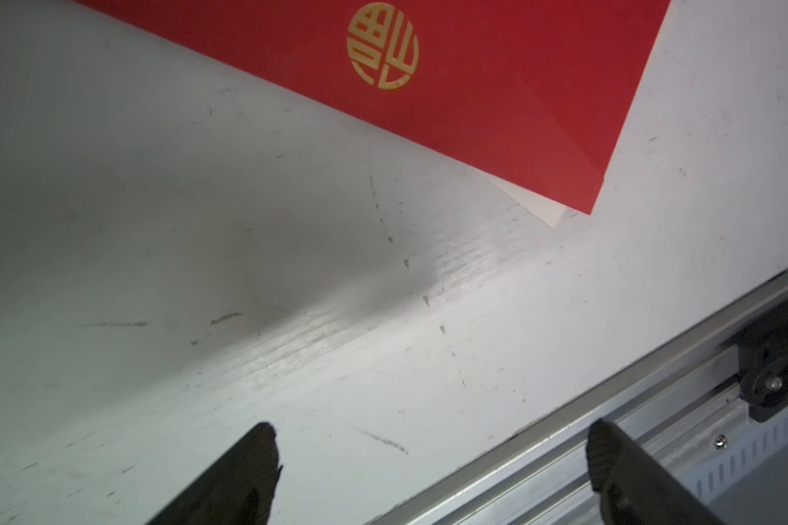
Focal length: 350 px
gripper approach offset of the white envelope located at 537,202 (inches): 3.5
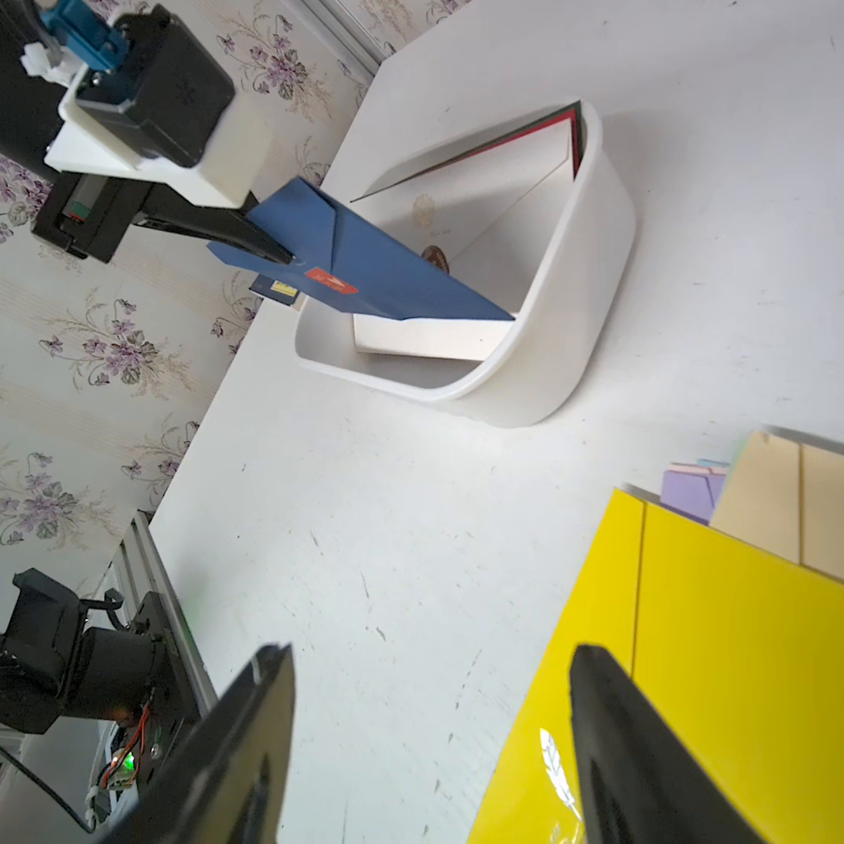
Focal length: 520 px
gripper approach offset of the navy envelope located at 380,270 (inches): 8.0
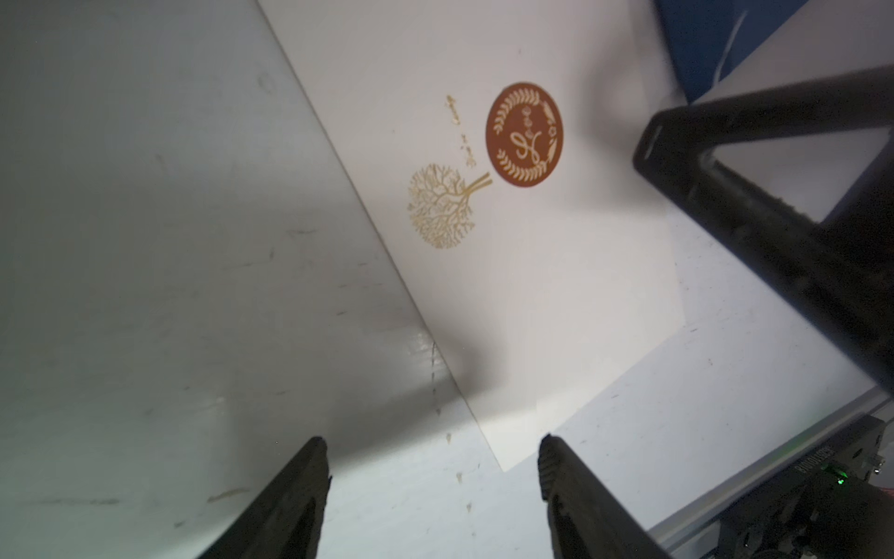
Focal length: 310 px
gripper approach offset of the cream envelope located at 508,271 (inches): 1.5
